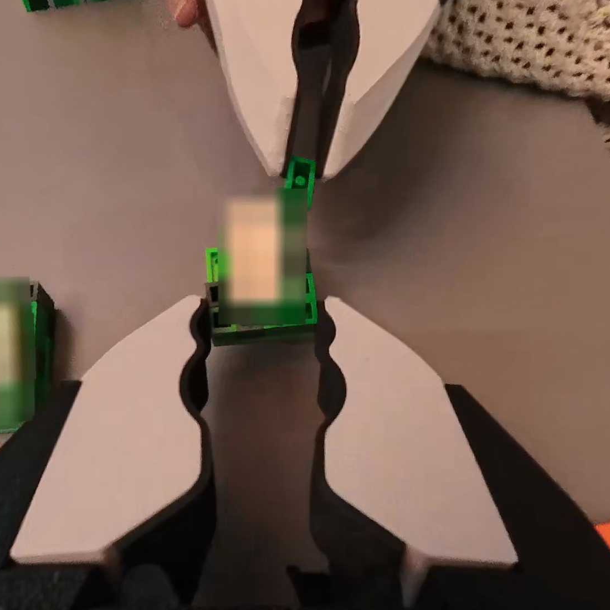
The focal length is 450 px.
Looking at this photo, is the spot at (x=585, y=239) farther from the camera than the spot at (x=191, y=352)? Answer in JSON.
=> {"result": true}
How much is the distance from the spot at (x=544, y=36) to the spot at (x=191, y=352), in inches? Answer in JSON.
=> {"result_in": 10.0}
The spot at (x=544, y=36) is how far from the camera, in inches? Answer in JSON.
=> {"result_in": 9.8}
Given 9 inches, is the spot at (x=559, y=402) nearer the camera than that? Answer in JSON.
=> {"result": true}
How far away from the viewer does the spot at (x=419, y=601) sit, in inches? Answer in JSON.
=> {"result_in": 2.5}
